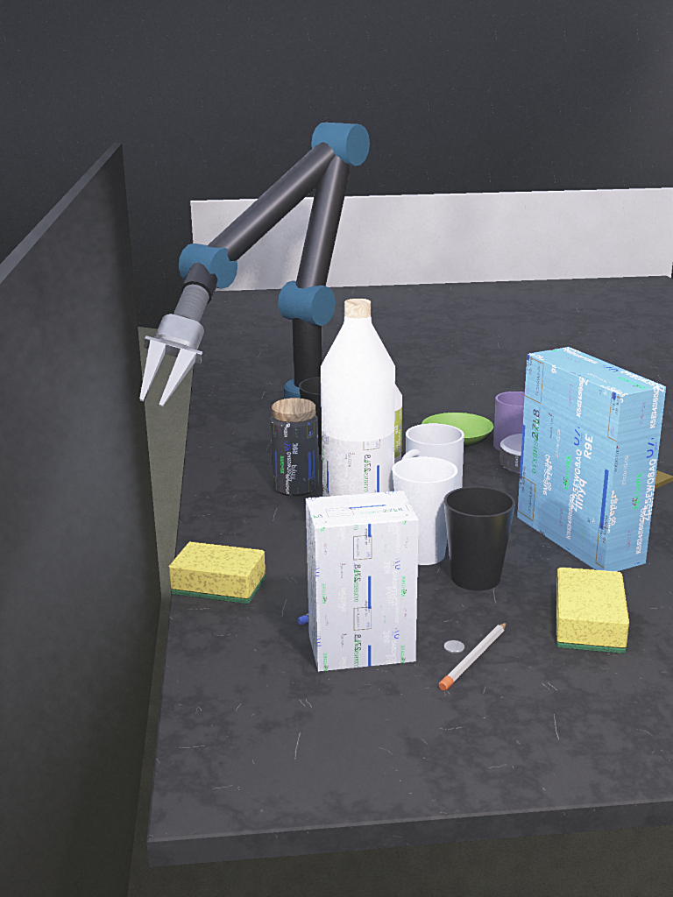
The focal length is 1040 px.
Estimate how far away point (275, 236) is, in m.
2.511
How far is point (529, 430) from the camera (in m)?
1.310
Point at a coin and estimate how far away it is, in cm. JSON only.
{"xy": [454, 646], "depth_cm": 108.8}
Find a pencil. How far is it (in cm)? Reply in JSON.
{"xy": [471, 658], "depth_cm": 105.6}
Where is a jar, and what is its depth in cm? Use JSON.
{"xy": [294, 447], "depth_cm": 140.8}
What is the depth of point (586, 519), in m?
1.237
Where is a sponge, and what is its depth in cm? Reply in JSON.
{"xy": [217, 572], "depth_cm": 117.1}
